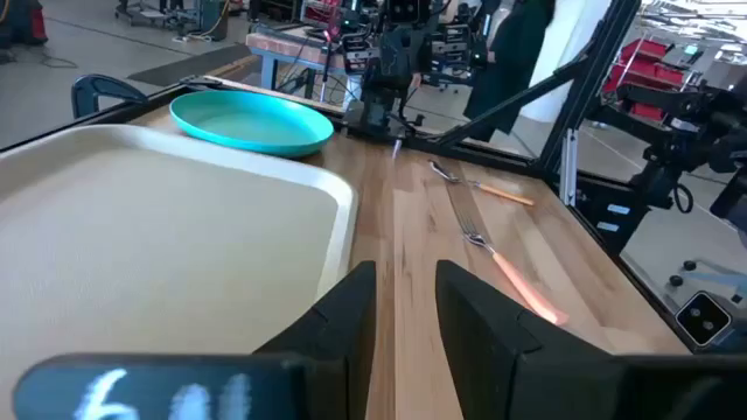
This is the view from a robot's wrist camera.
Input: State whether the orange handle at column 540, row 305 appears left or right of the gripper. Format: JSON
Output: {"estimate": "right"}
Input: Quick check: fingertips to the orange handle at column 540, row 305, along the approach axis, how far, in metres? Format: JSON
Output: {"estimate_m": 0.234}
